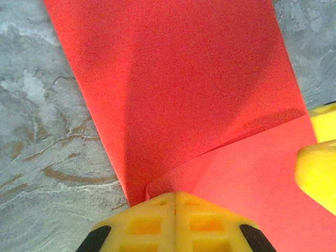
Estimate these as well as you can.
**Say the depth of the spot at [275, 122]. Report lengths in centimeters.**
~11.0 cm

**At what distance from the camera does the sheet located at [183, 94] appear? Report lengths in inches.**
~3.4 in

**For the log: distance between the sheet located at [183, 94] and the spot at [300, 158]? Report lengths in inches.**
~2.0 in

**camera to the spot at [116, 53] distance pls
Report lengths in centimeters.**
~7.1 cm

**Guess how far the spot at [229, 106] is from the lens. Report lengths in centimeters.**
~9.8 cm

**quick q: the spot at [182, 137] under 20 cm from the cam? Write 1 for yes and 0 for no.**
1

